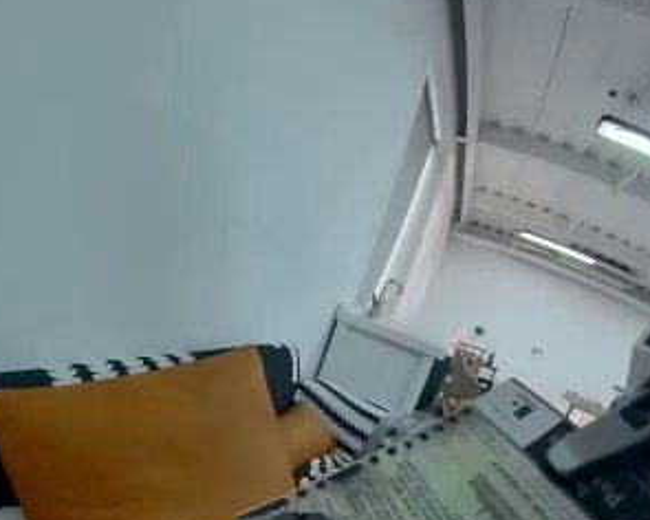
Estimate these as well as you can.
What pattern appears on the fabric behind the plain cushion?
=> A black and white geometric pattern
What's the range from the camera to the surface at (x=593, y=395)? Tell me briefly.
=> Roughly 14.6ft from the viewpoint.
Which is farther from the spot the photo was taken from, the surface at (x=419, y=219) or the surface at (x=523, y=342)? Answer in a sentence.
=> The surface at (x=523, y=342) is further away.
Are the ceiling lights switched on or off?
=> The ceiling lights are switched on.
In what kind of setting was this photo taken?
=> The photo was taken indoors, in a room with pale walls and a high ceiling.
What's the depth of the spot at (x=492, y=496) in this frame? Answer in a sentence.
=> That's 0.5ft.
